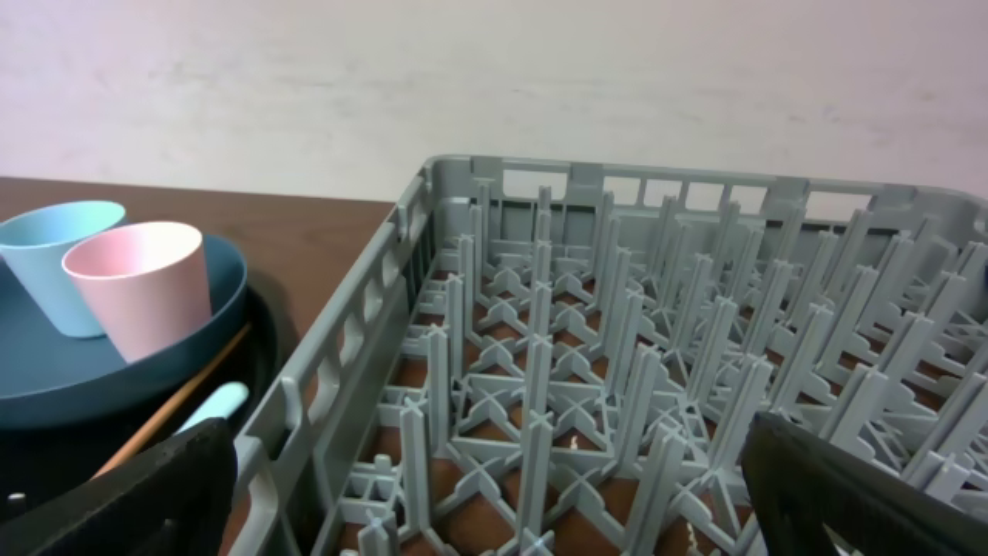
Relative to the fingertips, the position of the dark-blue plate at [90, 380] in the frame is higher.
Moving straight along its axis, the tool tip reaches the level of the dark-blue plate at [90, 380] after 6 in.
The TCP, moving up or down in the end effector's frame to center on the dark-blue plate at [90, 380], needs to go 4 in down.
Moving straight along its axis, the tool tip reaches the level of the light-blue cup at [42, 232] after 10 in.
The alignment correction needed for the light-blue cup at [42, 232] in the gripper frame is 13 in left and 2 in down.
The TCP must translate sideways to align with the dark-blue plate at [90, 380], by 9 in left.
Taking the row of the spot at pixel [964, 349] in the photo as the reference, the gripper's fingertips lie below it.
